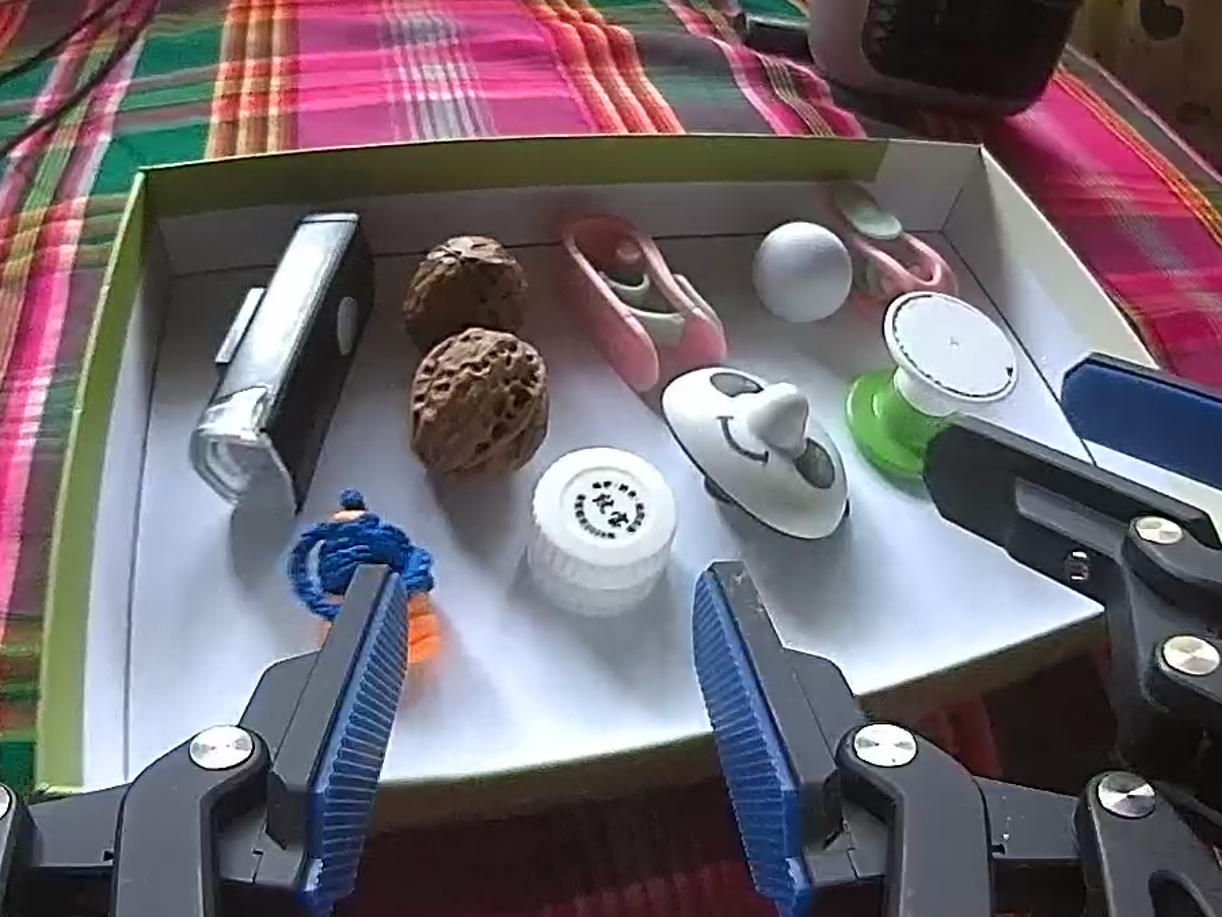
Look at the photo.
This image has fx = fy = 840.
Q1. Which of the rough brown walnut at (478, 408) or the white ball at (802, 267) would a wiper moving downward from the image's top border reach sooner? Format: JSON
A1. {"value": "the white ball"}

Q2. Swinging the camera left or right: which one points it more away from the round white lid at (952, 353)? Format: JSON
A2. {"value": "left"}

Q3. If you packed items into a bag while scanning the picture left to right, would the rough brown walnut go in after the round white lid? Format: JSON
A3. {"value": "no"}

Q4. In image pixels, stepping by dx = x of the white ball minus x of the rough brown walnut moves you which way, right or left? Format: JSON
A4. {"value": "right"}

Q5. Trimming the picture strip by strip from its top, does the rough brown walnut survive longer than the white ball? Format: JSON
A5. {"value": "yes"}

